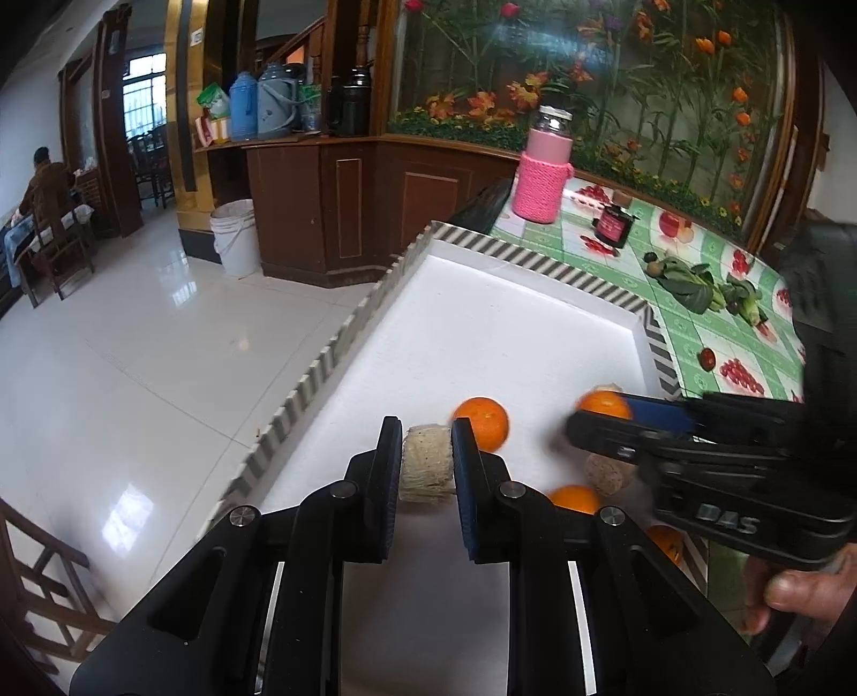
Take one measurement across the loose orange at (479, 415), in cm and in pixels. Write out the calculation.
Real span ≈ 3.0 cm
Edges: (464, 400), (505, 442)
Apparent span = √((505 - 464)² + (442 - 400)²) = 59 px
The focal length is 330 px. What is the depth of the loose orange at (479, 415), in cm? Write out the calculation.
Depth = focal length · real span / apparent span = 330 · 3.0 / 59 = 16.8 cm
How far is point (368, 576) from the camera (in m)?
0.12
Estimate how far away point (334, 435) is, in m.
0.16
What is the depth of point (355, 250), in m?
1.52
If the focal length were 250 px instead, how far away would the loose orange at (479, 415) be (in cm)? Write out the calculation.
Depth = focal length · real span / apparent span = 250 · 3.0 / 59 = 12.7 cm
